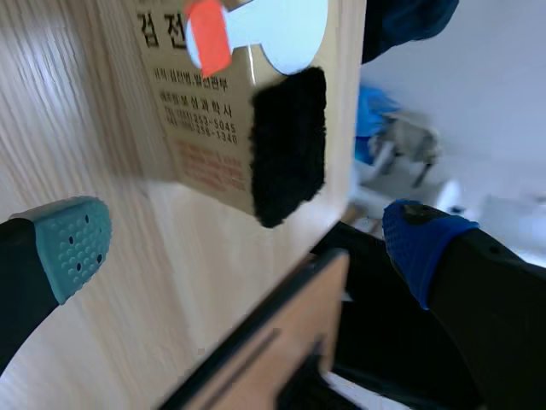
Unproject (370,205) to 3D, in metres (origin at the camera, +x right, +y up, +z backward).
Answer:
(0.581, -0.015, -2.108)

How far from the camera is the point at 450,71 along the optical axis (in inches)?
55.07

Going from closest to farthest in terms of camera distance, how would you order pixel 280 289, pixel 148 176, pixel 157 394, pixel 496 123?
pixel 148 176
pixel 157 394
pixel 280 289
pixel 496 123

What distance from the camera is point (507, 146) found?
1709 millimetres

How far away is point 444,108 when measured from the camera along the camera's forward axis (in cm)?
164.4

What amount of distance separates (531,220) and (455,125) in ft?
2.887

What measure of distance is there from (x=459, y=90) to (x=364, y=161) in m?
0.687

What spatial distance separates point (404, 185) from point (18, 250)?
2443 millimetres

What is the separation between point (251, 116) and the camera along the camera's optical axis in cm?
19.3

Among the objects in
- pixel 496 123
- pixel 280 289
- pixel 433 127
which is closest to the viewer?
pixel 280 289

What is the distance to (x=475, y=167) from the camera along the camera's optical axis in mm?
2047

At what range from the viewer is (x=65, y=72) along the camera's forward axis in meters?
0.201

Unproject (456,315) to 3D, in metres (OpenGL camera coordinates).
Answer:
(0.043, -0.027, -0.080)

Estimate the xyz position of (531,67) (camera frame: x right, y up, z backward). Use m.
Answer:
(0.923, 0.497, -1.203)

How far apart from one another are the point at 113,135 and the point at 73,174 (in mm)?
38

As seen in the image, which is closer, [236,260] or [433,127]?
[236,260]

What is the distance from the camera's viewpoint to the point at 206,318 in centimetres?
41.0

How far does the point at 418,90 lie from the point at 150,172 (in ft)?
5.395

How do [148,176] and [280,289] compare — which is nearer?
[148,176]

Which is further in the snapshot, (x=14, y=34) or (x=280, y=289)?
(x=280, y=289)

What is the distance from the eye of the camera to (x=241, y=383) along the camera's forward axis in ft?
1.826

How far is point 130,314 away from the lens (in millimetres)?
313

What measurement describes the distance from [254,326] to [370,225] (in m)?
1.630
